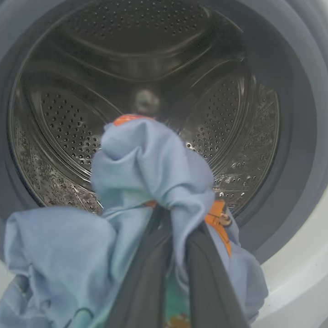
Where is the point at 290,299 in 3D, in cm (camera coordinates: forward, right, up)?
(27.7, 16.2, -17.5)

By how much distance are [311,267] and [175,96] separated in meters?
0.371

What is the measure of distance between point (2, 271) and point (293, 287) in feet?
1.053

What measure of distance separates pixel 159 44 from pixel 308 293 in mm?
447

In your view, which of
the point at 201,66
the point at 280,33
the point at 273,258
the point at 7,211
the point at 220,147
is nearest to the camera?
the point at 280,33

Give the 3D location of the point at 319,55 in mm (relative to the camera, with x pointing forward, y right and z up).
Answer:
(151, 112, 79)

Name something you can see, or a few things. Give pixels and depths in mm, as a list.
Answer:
- grey gasket (301,136): 207 mm
- steel drum (146,68): 427 mm

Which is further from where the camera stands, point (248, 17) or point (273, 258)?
point (273, 258)

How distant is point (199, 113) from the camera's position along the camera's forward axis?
19.36 inches

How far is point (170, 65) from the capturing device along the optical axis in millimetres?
430

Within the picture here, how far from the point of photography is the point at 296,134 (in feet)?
0.698

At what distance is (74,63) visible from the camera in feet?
1.367

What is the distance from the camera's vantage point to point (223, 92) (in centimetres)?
48.1

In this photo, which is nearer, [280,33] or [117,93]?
[280,33]

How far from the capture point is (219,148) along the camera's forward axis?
539 millimetres

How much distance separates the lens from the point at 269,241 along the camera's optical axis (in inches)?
9.66

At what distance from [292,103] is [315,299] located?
0.271 m

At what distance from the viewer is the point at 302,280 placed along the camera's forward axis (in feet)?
0.889
